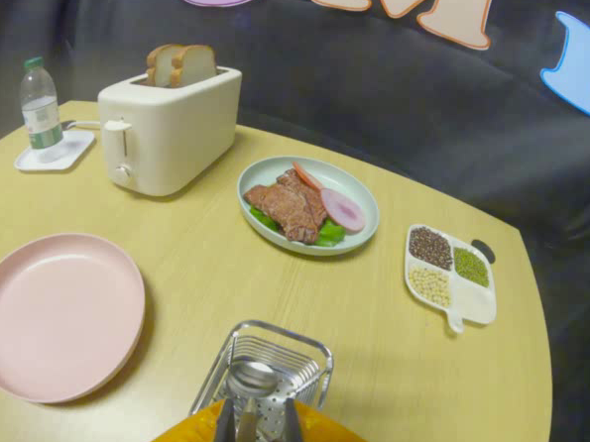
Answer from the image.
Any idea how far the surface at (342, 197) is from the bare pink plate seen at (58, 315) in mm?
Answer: 412 mm
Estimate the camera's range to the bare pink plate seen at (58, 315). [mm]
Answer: 253 mm
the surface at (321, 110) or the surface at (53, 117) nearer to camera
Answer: The surface at (53, 117)
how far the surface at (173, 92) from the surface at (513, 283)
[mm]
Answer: 586 mm
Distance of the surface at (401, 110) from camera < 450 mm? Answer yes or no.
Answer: No
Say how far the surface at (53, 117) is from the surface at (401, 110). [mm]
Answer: 643 mm
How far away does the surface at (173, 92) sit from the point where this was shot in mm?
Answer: 334 mm
